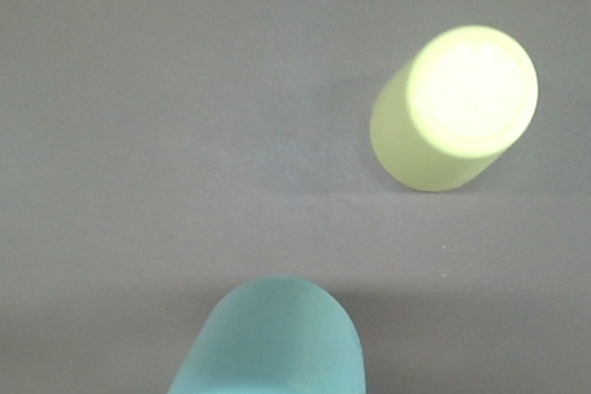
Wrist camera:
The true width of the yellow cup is 5.6 centimeters.
